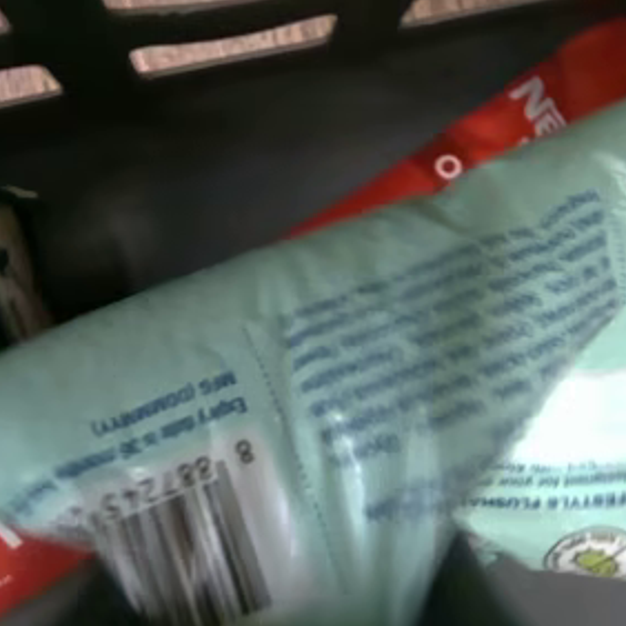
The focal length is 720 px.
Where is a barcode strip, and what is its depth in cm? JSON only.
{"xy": [174, 547], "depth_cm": 6.9}
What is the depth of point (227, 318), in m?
0.076
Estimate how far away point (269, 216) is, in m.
0.121
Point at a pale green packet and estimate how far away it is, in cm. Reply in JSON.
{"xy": [249, 429], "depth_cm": 7.2}
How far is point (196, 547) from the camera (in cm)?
7.1
